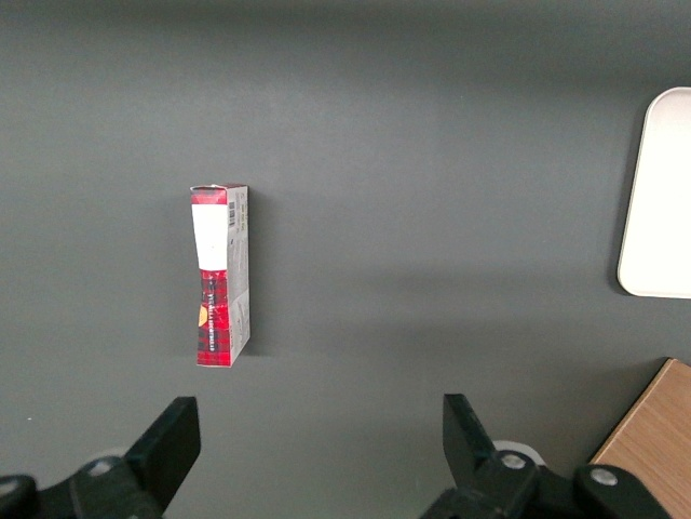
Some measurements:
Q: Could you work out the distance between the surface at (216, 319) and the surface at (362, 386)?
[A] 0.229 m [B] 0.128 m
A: [A]
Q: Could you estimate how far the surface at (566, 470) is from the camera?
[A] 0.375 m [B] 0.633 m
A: [B]
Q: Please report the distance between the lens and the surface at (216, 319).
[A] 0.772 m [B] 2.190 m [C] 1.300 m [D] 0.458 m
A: [D]
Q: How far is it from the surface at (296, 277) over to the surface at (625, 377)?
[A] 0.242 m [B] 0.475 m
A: [B]
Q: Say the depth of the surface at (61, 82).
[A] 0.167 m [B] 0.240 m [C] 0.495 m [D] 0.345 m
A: [C]
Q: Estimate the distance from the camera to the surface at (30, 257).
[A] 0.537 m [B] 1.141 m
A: [A]
